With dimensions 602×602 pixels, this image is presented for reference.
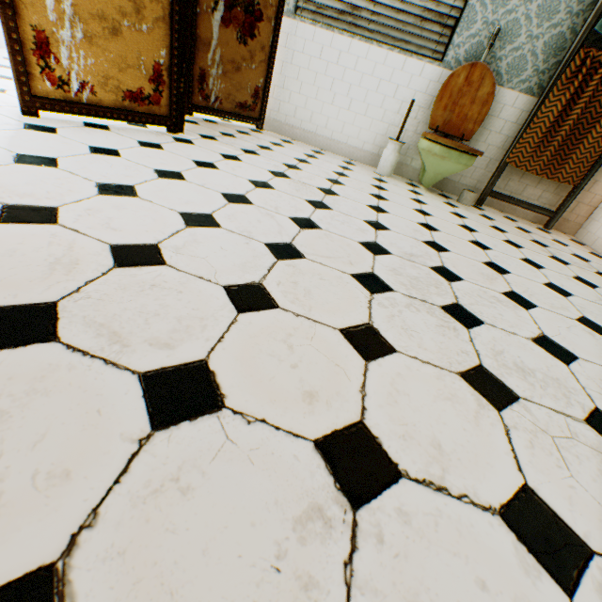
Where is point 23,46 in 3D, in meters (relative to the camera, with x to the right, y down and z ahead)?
(-1.57, -1.45, 1.71)

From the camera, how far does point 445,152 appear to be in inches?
115

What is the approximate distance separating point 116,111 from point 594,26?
4.45 meters

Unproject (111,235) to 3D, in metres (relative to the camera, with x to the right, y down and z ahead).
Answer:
(-0.68, -0.23, 1.07)

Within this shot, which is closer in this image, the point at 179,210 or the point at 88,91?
the point at 179,210

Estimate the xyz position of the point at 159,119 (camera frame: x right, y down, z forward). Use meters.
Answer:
(-1.12, -1.43, 2.38)

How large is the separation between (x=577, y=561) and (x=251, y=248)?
126cm

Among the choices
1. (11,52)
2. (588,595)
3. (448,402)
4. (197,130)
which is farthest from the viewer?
(197,130)

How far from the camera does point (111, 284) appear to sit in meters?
0.87

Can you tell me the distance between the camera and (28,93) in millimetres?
1812

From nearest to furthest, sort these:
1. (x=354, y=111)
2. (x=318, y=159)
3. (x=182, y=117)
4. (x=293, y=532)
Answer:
1. (x=293, y=532)
2. (x=182, y=117)
3. (x=318, y=159)
4. (x=354, y=111)

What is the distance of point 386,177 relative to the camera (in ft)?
12.0

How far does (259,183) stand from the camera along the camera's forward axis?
2043 millimetres

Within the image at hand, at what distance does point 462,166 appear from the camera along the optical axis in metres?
3.02

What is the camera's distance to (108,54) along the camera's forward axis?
1.98m

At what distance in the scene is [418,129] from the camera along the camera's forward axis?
367 centimetres

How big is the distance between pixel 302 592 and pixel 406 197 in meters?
3.16

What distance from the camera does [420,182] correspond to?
12.4 ft

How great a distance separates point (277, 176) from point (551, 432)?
7.16ft

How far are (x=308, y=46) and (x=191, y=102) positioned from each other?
5.01ft

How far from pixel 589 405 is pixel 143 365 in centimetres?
140

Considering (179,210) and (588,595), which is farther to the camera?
(179,210)

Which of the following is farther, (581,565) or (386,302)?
(386,302)
